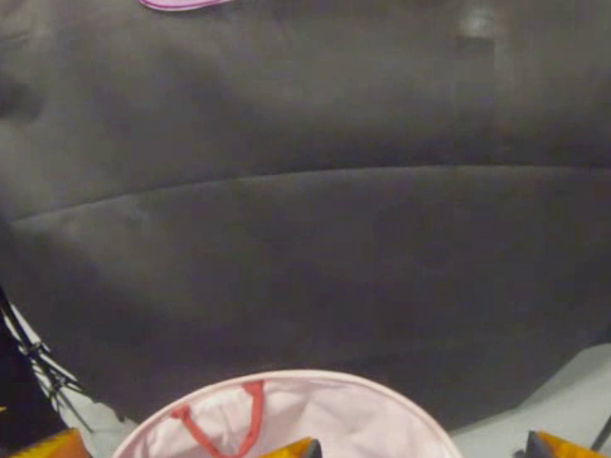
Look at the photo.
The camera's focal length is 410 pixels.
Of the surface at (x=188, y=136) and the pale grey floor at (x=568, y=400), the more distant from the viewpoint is the pale grey floor at (x=568, y=400).
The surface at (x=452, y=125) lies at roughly fifty centimetres from the camera.
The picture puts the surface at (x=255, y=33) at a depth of forty-seven centimetres.
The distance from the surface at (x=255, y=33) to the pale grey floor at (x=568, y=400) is one hundred thirteen centimetres.
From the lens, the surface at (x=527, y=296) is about sixty-one centimetres away.
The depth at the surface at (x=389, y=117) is fifty centimetres.
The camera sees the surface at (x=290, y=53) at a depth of forty-eight centimetres.
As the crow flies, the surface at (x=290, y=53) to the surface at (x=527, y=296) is fifty-nine centimetres.
